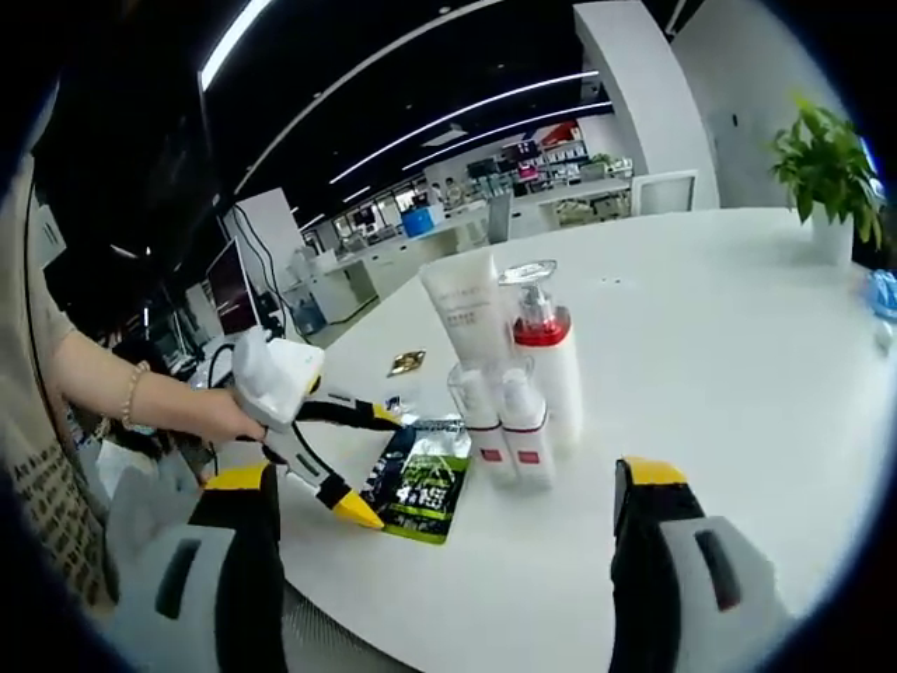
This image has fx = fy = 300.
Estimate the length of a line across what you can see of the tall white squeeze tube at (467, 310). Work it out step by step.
True size ≈ 4.7 cm
Opposite edges: (440, 317), (499, 302)
Size in the image = √((499 − 440)² + (317 − 302)²) = 61 px
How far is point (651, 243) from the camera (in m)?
0.584
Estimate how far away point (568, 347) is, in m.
0.193
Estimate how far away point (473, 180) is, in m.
4.982
